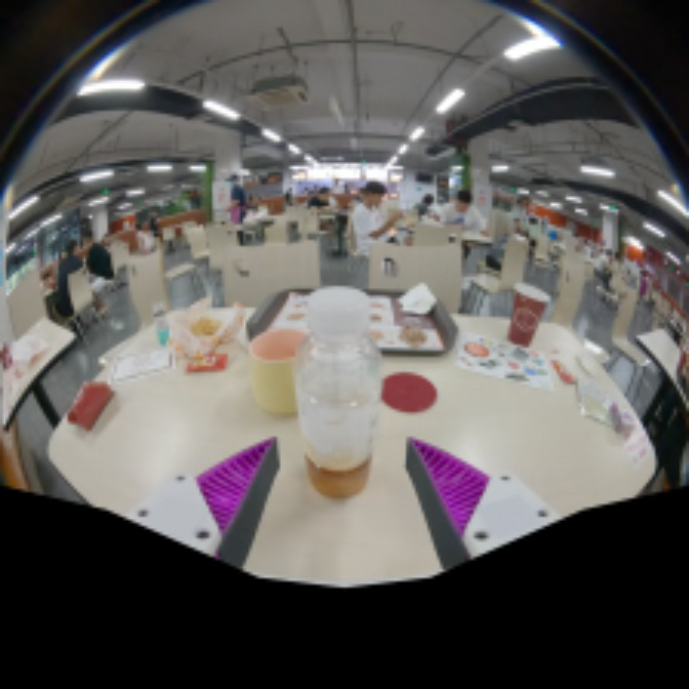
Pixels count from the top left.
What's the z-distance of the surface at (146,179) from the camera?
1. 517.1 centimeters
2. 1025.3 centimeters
1. 517.1 centimeters
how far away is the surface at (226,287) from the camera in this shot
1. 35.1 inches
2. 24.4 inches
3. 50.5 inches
1. 35.1 inches
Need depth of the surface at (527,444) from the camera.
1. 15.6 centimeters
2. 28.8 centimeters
2. 28.8 centimeters
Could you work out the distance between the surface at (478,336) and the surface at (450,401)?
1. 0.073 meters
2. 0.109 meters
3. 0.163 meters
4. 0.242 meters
4. 0.242 meters
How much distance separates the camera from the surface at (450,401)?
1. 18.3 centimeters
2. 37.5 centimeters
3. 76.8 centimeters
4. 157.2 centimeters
2. 37.5 centimeters
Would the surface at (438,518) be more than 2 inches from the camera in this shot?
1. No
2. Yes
2. Yes
